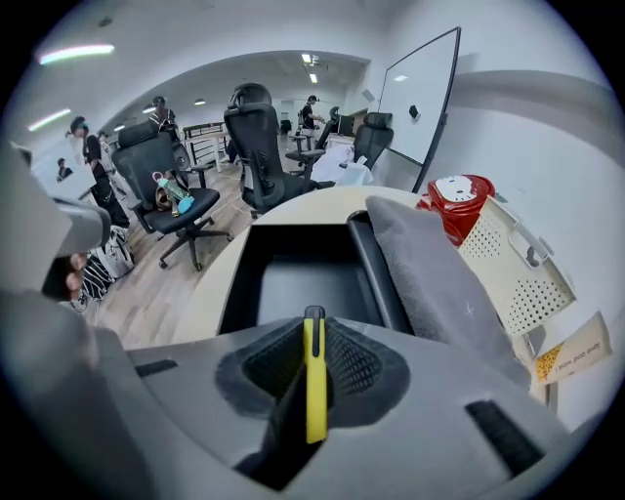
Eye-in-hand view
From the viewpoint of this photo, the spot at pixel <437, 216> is 16.5 cm away.
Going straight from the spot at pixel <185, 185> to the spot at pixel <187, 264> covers 67.2 cm.
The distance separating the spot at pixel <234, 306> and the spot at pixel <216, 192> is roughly 113.8 cm.
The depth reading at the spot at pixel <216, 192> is 94.0 cm.
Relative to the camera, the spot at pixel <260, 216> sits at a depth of 148.9 cm.
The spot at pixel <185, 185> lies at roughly 96.3 cm from the camera.
